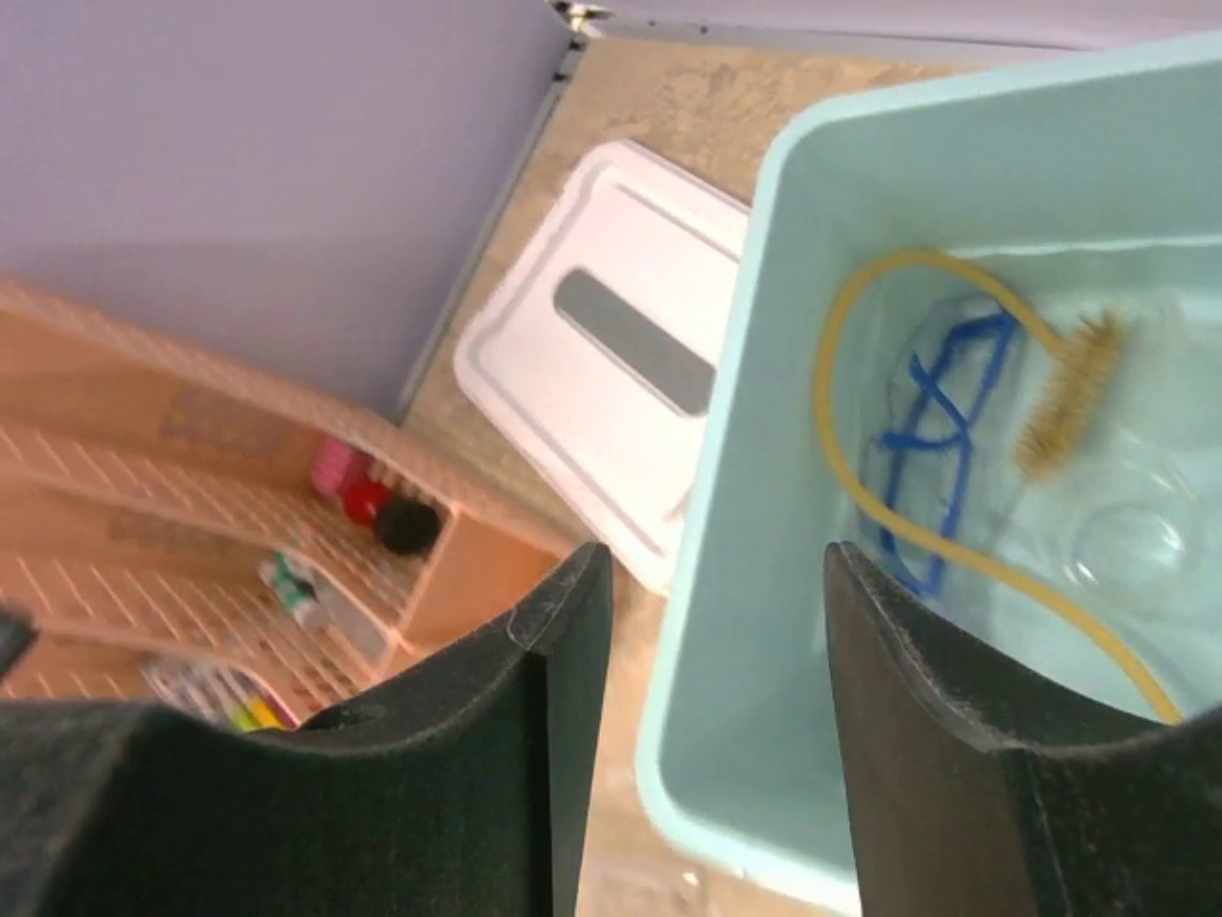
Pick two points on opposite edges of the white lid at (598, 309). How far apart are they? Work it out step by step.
Actual span ≈ 24.6 cm
Endpoints: (557, 492), (637, 145)
Span in the image = √((637 − 557)² + (492 − 145)²) = 356 px
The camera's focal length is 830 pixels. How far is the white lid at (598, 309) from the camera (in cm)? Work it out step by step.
Depth = focal length × actual span ÷ span in the image = 830 × 24.6 ÷ 356 = 57.4 cm
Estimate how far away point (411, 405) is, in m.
0.651
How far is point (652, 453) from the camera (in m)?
0.497
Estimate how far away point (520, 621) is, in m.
0.103
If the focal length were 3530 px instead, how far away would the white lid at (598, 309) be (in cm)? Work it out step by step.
Depth = focal length × actual span ÷ span in the image = 3530 × 24.6 ÷ 356 = 243.9 cm
